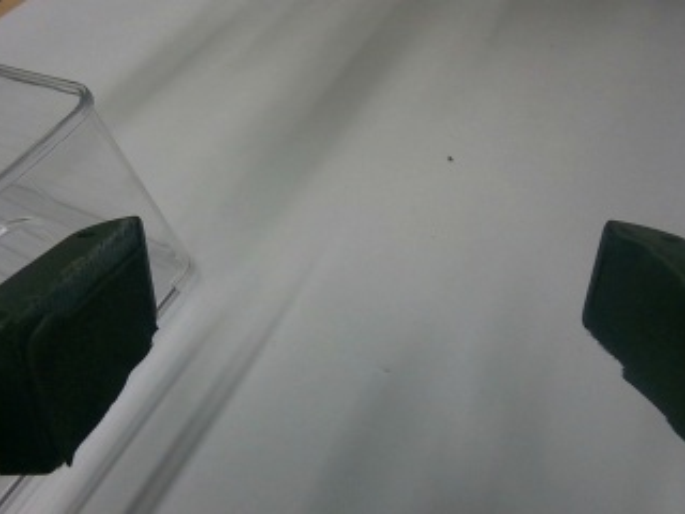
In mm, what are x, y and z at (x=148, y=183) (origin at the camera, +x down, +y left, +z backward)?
(-35, 91, -215)

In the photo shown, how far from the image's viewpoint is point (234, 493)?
129mm

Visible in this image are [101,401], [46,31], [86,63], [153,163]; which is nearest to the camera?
[101,401]

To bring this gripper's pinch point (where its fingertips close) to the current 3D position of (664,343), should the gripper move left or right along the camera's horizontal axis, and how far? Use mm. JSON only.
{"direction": "right", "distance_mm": 42}

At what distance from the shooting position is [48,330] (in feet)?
0.20

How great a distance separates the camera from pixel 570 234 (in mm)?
165

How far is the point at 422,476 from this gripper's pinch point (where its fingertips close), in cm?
5.5

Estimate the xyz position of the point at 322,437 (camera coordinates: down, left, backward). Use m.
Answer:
(0.053, 0.006, -0.135)

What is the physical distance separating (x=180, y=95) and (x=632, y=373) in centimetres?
25.1

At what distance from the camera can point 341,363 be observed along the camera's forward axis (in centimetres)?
14.8

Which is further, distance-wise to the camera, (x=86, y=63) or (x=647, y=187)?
(x=86, y=63)

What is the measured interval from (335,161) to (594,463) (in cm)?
14.5

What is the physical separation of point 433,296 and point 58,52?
31.5 centimetres

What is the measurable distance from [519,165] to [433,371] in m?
0.10

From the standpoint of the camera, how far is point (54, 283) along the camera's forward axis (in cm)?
6.5

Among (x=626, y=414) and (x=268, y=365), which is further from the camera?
(x=268, y=365)

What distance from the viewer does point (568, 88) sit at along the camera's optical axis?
212 millimetres

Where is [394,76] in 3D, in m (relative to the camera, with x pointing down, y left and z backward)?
(-0.093, -0.027, -0.238)

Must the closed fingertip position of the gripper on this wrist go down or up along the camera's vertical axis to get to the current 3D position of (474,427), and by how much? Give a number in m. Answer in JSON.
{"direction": "down", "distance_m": 0.041}

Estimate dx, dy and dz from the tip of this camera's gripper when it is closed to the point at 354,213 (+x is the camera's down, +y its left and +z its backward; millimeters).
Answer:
(-24, 4, -73)

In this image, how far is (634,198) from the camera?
0.17 metres

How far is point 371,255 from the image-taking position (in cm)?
17.2

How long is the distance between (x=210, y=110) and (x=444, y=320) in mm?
170

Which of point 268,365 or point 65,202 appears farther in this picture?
point 268,365

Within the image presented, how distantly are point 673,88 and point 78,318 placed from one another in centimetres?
24.2

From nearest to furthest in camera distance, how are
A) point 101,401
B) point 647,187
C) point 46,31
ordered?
point 101,401 → point 647,187 → point 46,31

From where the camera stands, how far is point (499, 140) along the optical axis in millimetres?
198
